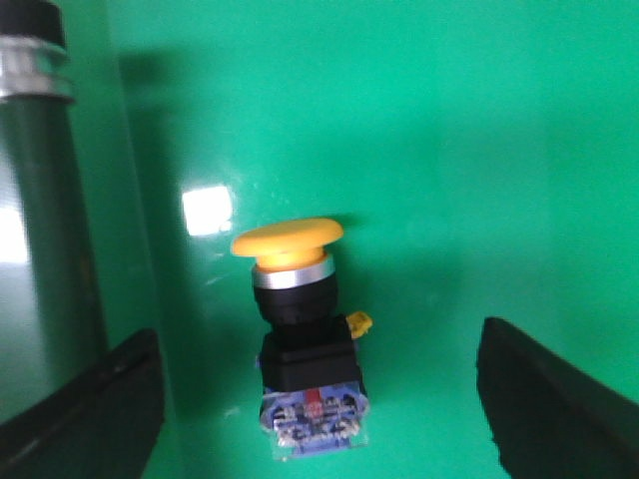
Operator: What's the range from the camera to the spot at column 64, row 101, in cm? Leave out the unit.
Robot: 13.6
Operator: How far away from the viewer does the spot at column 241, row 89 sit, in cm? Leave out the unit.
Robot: 19.7
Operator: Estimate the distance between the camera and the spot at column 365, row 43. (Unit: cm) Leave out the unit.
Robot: 20.1
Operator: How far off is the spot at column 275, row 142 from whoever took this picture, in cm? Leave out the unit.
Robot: 19.8
